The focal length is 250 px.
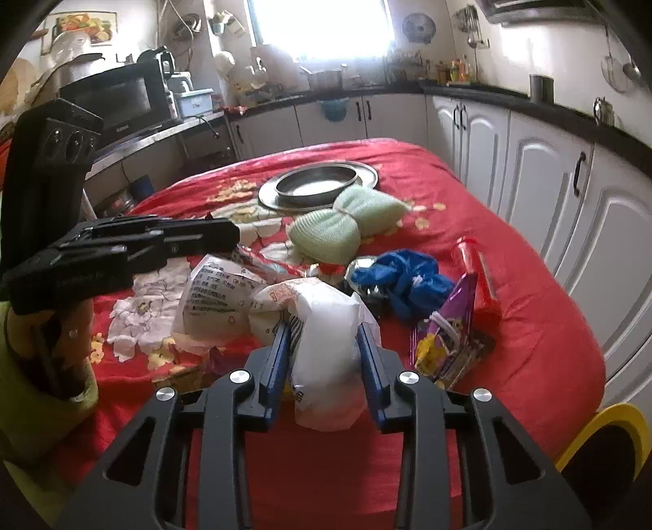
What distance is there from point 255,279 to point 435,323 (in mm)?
118

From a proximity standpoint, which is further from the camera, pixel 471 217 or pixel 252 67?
pixel 252 67

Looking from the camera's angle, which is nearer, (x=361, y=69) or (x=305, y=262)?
(x=305, y=262)

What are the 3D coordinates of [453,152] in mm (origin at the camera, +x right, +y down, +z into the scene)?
(720, -641, 1147)

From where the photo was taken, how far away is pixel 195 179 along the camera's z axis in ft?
2.04

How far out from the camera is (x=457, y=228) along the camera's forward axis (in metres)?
0.26

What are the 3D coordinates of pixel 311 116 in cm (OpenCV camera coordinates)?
(-7.6, -95.0, 135.9)

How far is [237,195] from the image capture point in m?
0.43

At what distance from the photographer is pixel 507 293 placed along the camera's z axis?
18.5 centimetres

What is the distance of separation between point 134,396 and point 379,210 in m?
0.32

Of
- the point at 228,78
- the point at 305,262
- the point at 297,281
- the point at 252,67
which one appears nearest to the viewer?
the point at 297,281

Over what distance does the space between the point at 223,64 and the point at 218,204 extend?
176.2 cm

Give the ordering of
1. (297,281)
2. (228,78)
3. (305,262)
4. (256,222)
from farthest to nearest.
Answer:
(228,78) → (256,222) → (305,262) → (297,281)

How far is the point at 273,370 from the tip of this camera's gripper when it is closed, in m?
0.05

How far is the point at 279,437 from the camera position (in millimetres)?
134

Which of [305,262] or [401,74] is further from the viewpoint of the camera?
[401,74]

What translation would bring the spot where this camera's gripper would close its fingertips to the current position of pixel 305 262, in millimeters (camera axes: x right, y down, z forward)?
(-21, -43, 136)

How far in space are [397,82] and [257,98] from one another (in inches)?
44.44

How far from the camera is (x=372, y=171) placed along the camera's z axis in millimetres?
406

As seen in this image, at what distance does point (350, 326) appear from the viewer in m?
0.10

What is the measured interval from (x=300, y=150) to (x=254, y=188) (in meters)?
0.34

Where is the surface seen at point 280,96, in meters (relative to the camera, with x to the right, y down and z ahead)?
(-0.350, -1.367, 1.628)

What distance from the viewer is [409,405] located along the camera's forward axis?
0.07m

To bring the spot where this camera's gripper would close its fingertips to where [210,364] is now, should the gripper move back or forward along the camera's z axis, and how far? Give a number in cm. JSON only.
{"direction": "forward", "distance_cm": 2.4}

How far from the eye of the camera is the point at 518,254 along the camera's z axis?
0.710 feet

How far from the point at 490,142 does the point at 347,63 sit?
1409mm

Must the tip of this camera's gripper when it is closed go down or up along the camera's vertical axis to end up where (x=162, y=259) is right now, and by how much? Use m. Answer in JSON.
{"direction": "up", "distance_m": 0.041}
